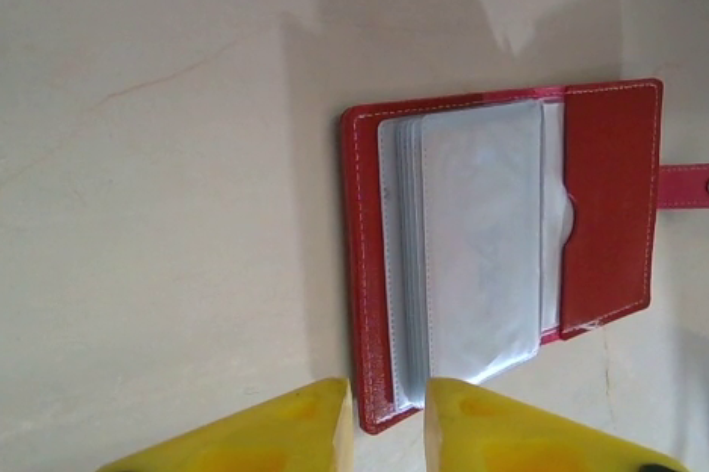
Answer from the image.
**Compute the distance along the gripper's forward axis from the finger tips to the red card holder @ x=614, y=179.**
153 mm.

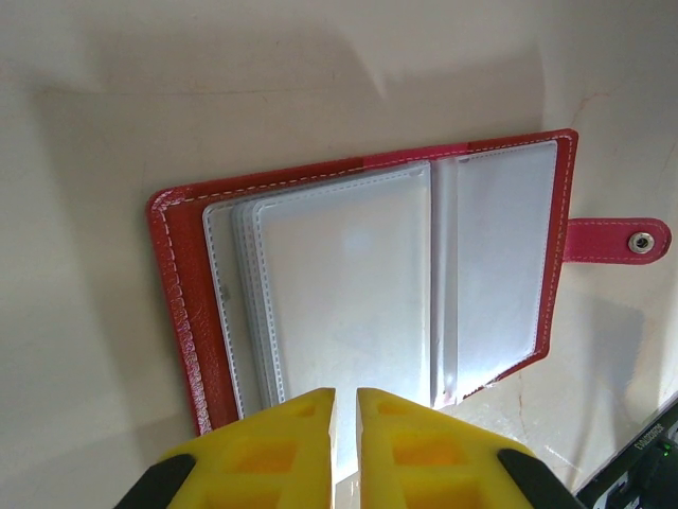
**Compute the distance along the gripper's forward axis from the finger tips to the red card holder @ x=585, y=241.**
103 mm.

